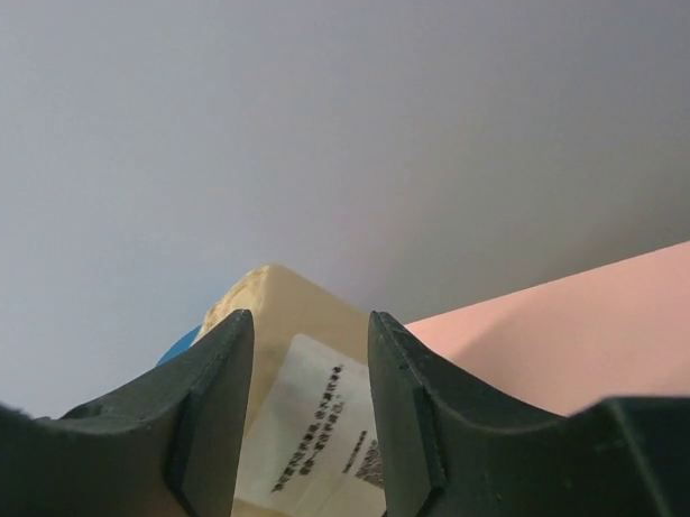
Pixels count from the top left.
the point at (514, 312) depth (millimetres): 233
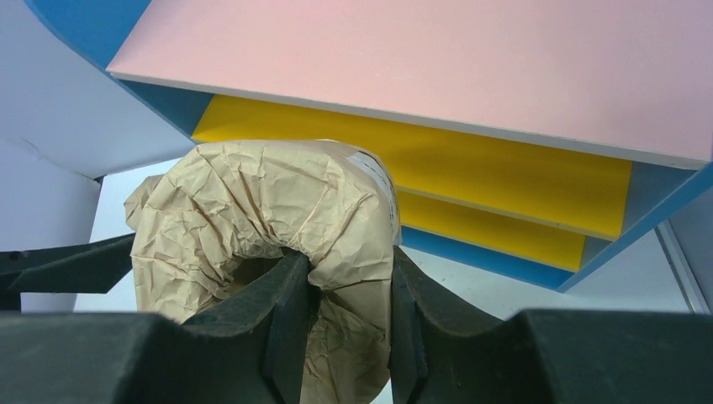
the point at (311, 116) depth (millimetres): 435
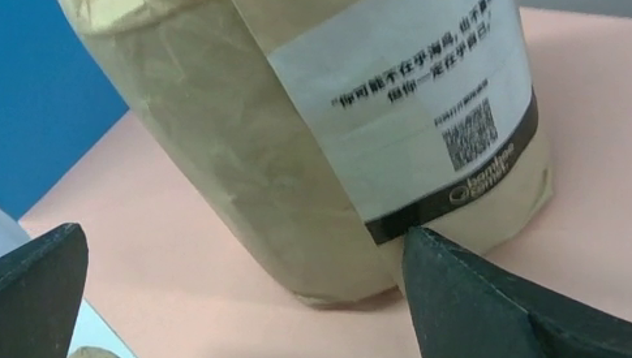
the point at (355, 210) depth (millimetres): 146
